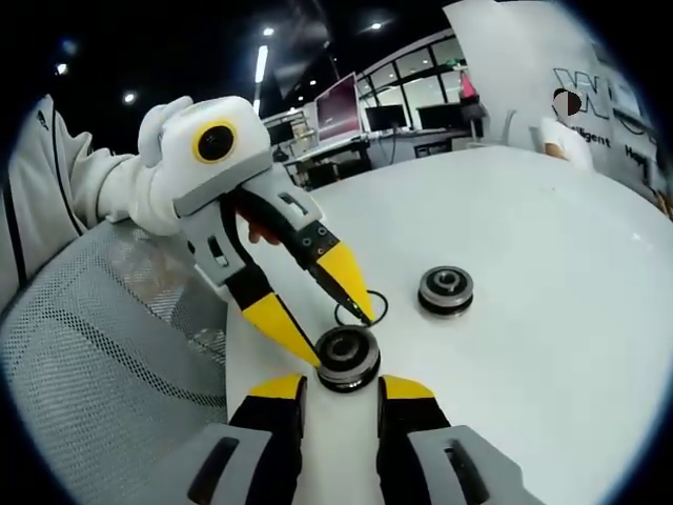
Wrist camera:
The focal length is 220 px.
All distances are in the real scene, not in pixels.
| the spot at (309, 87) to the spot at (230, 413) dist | 538 cm |
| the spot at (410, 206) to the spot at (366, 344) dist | 26 cm |
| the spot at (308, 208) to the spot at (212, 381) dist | 19 cm |
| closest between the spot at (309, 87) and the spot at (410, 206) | the spot at (410, 206) |
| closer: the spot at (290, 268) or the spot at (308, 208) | the spot at (308, 208) |
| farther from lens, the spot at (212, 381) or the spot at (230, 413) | the spot at (212, 381) |
